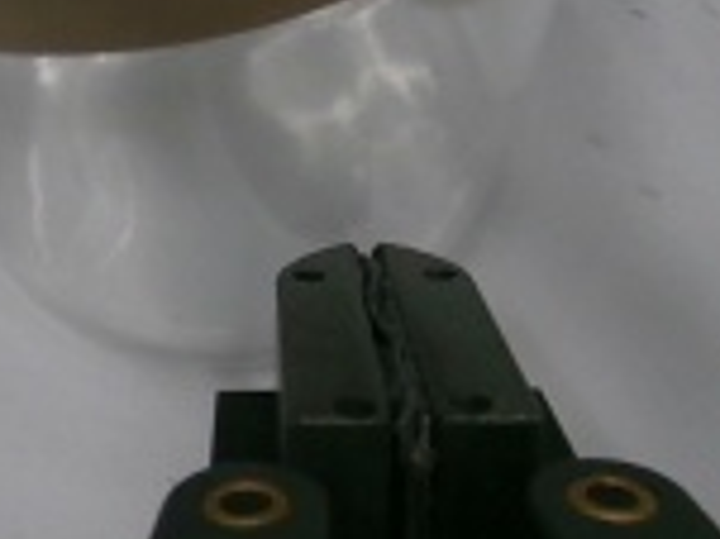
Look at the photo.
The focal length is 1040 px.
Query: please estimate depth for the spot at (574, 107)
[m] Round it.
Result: 0.15
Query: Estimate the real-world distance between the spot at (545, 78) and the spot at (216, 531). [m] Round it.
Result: 0.10
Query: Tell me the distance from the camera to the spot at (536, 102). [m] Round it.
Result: 0.15
